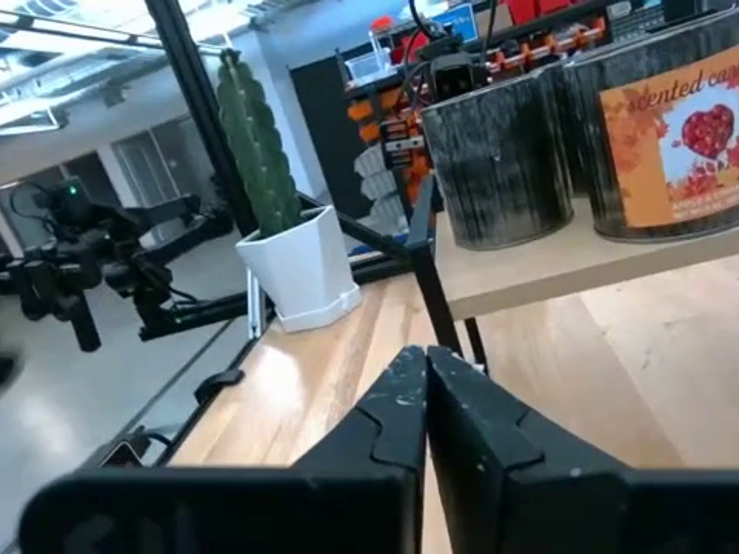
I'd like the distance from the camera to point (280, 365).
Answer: About 0.609 metres.
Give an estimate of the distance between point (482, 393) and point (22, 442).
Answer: Around 3.639 metres.
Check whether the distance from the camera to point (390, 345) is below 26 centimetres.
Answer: nope
